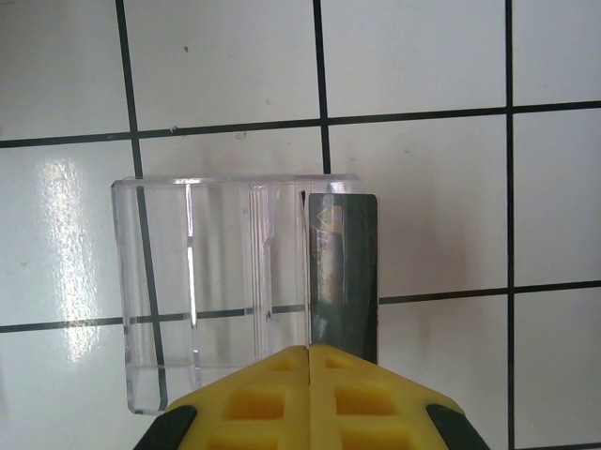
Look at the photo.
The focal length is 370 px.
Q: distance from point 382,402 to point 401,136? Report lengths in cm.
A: 15.6 cm
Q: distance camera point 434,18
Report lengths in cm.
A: 19.1 cm
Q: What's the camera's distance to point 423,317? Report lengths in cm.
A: 20.9 cm
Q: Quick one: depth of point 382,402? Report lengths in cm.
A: 7.0 cm
